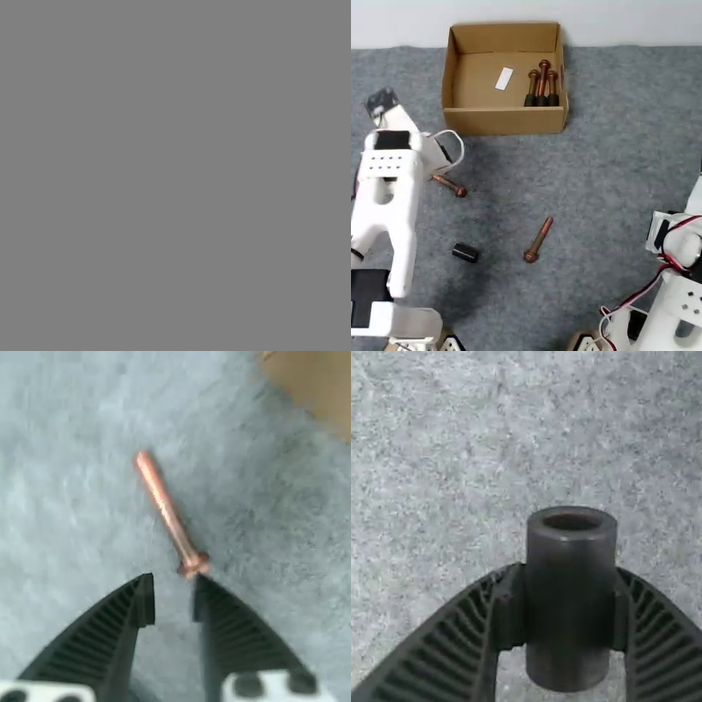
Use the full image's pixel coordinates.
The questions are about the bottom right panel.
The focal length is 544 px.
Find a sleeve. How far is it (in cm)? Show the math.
Position in the image: (571, 565)
Edges: (570, 506), (570, 691)
Size in the image = 691 - 506 = 185 px
Physical size ≈ 4.4 cm
Depth = focal length · physical size / size in the image = 544 · 4.4 / 185 = 12.9 cm
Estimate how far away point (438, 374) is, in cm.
25.9
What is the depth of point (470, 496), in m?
0.257
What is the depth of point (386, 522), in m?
0.253
